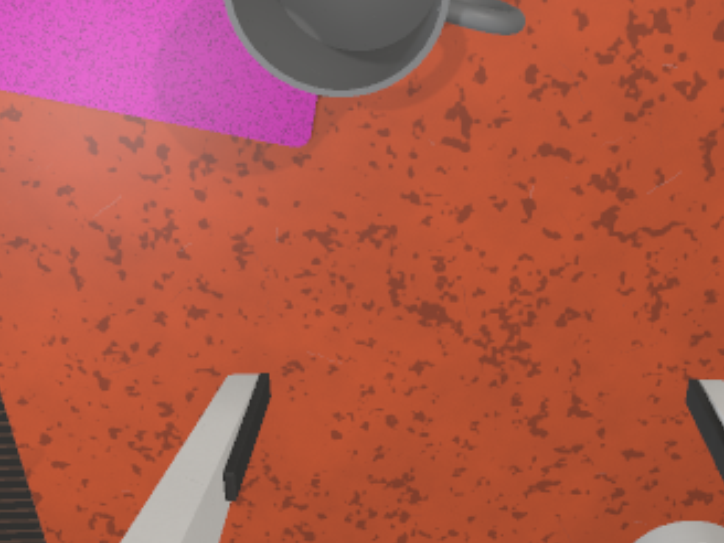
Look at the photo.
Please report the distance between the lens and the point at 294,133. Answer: Approx. 396 mm
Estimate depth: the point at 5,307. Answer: Approx. 468 mm
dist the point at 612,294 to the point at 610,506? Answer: Approx. 161 mm
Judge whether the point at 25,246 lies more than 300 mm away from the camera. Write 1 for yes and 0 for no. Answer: 1
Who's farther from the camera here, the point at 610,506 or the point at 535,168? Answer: The point at 610,506
